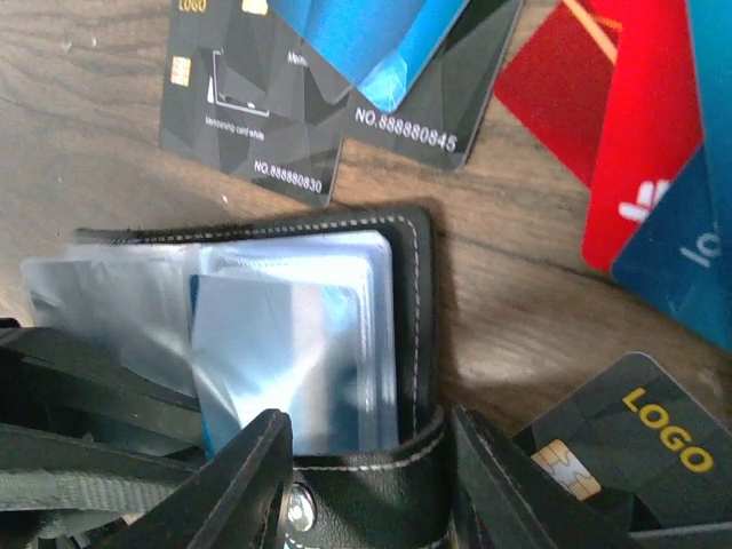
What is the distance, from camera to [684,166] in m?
0.068

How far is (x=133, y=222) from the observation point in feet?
0.588

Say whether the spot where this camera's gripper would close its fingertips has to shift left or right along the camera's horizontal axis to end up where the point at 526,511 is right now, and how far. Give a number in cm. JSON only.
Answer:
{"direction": "right", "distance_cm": 1.9}

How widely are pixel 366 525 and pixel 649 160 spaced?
0.273 feet

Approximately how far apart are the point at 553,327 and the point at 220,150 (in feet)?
0.358

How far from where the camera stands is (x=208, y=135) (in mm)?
142

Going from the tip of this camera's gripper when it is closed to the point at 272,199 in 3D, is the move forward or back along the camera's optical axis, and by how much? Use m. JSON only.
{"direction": "forward", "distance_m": 0.032}

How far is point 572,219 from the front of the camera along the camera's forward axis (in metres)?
0.080

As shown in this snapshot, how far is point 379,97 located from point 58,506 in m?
0.116

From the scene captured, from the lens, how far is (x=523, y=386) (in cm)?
8.9

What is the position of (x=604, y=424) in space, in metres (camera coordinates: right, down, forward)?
(0.044, 0.027, 0.080)

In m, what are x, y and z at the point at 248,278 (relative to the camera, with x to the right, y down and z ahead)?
(-0.029, 0.001, 0.112)

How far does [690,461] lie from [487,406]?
3.5cm

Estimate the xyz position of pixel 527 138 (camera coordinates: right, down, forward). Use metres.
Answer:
(0.031, -0.025, 0.083)

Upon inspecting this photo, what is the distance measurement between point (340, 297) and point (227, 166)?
0.067 metres

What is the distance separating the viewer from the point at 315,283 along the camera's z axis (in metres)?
0.100

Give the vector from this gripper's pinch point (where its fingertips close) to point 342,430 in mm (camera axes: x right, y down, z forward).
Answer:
(-6, 1, 5)

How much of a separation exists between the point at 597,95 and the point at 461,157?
2.6 cm

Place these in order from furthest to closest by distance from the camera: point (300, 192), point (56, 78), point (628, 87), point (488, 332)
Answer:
point (56, 78)
point (300, 192)
point (488, 332)
point (628, 87)

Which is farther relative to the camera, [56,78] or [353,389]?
[56,78]

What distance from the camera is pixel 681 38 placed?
67mm

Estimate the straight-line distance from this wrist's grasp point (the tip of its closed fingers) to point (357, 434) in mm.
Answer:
5

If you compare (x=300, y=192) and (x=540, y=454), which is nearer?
(x=540, y=454)

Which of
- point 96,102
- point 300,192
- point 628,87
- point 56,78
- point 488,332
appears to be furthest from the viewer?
point 56,78

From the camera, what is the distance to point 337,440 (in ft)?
0.333

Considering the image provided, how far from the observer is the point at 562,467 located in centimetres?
8.5
